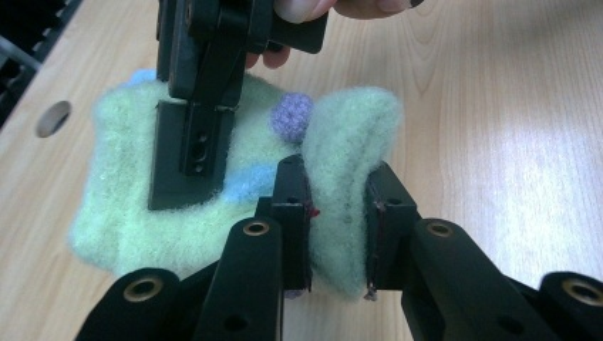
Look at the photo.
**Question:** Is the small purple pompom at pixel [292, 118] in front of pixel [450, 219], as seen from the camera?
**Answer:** yes

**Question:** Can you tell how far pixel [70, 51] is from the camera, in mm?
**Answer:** approx. 397 millimeters

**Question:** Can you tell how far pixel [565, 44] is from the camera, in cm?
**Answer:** approx. 19.4 centimeters

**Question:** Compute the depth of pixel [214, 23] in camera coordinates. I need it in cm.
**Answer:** approx. 8.4 centimeters

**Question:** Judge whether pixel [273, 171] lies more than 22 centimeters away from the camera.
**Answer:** no

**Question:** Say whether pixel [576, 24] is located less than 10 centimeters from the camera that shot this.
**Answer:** no

